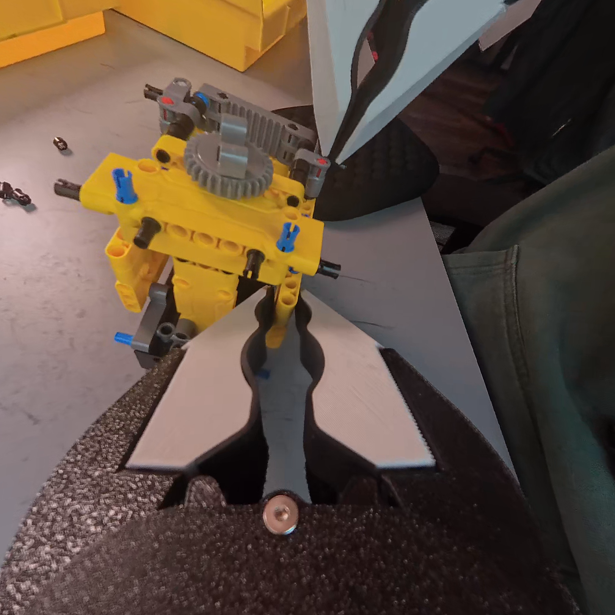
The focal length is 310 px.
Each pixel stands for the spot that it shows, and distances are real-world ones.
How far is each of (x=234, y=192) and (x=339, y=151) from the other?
0.05 metres

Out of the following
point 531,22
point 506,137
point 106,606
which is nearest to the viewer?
point 106,606

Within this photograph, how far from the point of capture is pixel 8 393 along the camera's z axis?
0.13 m

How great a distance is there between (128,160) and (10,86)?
9.78 inches

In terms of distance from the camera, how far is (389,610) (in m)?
0.04

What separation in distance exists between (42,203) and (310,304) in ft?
0.64

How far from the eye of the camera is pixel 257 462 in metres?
0.15

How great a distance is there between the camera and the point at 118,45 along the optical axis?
0.29m

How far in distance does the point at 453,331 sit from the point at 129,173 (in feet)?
0.74

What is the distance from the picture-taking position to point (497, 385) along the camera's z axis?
0.725 ft

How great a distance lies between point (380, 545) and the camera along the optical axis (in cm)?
4.7

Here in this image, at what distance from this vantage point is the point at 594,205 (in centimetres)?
22.6

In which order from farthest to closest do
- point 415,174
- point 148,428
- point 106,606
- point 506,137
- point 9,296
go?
point 506,137 > point 415,174 > point 9,296 > point 148,428 > point 106,606

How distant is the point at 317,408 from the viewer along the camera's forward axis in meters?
0.08

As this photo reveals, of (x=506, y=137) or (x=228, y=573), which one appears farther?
(x=506, y=137)

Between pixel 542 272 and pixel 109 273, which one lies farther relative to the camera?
pixel 542 272

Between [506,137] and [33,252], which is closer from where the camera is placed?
[33,252]

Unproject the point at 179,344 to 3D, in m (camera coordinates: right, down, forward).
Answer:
(-0.059, 0.017, 0.136)

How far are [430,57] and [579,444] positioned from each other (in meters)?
0.20

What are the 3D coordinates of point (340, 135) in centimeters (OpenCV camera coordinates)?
(1.2, -6.5, 12.1)

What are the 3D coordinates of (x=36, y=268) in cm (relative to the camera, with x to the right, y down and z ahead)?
(-15.6, -2.2, 16.7)

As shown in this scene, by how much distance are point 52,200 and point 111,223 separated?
3.9cm

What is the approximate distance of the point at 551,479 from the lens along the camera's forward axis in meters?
0.18
